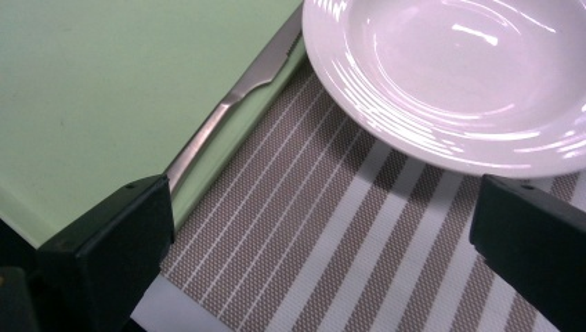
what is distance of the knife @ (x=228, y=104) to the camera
209 mm
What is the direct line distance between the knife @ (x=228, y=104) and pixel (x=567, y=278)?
190 mm
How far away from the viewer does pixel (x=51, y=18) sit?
258 mm
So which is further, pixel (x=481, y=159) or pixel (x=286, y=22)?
pixel (x=286, y=22)
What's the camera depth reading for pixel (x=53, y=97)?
224 mm
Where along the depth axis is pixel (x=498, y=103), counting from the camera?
194 mm
